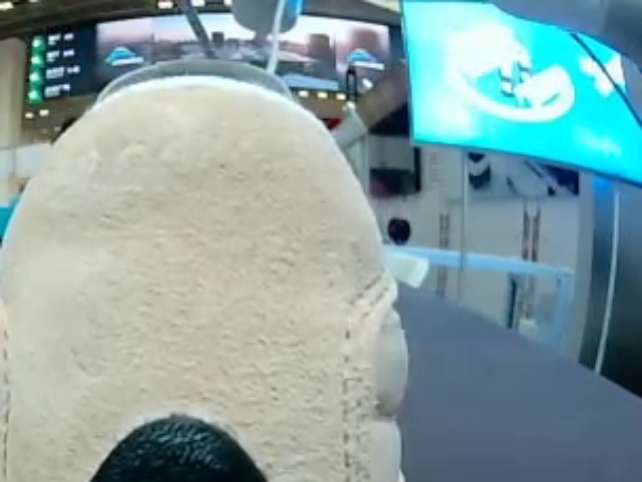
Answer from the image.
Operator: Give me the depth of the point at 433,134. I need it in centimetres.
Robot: 150.3
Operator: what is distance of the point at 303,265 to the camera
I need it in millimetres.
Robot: 67
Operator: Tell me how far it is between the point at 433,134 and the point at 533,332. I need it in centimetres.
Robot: 191.6
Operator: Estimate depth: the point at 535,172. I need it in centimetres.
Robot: 351.0
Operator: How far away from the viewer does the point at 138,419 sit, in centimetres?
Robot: 5.3
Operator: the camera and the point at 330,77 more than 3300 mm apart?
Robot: yes
